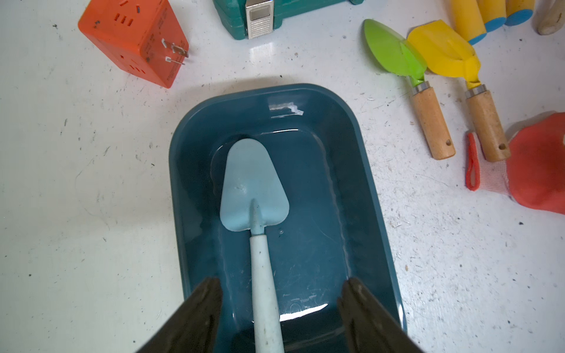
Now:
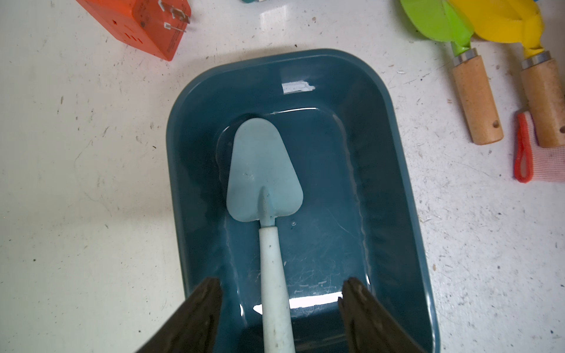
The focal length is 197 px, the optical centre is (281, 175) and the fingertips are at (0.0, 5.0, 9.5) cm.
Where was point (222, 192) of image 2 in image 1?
[216, 205]
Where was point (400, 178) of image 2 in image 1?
[368, 189]
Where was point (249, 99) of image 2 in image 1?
[241, 122]
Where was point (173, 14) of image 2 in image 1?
[173, 49]
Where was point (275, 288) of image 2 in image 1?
[265, 291]
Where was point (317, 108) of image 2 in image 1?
[300, 129]
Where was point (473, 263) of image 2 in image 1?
[439, 263]
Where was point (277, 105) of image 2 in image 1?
[265, 127]
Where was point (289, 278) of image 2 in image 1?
[278, 283]
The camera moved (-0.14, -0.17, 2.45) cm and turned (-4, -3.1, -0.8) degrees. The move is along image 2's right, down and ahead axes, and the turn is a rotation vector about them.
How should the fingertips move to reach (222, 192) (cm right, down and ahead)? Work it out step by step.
Match in image 1: (216, 205)
Lens distortion: small
Corrected for the turn = (216, 205) rotated by (4, 3.1, 0.8) degrees = (228, 190)
Shift in x = 228 - 222 = 6 px, too small to triangulate
Depth by eye ≈ 19.8 cm
Right of the camera = (x - centre x) * depth / focal length = (222 - 281) * 19.8 / 197 = -5.9 cm
Down from the camera = (y - centre y) * depth / focal length = (192 - 175) * 19.8 / 197 = 1.7 cm
Offset = (right, down, depth) - fingertips = (-5.9, 1.7, 19.8) - (0.0, 5.0, 9.5) = (-5.9, -3.3, 10.3) cm
Between the fingers? no
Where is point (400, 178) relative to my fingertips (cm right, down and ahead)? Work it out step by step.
Match in image 1: (368, 189)
Lens distortion: small
Corrected for the turn = (368, 189) rotated by (4, 3.1, 0.8) degrees = (381, 177)
Shift in x = 381 - 400 = -19 px
Pixels from centre = 381 - 281 = 100 px
Depth = (focal length * move right - pixels from centre * move ahead) / shift = (197 * (-0.14) - 100 * 2.45) / (-19) = (-27.58 - 245) / (-19) = -272.58 / (-19) = 14.3 cm
Right of the camera = (x - centre x) * depth / focal length = (400 - 281) * 14.3 / 197 = 8.6 cm
Down from the camera = (y - centre y) * depth / focal length = (178 - 175) * 14.3 / 197 = 0.2 cm
Offset = (right, down, depth) - fingertips = (8.6, 0.2, 14.3) - (0.0, 5.0, 9.5) = (8.6, -4.8, 4.8) cm
Between the fingers? no
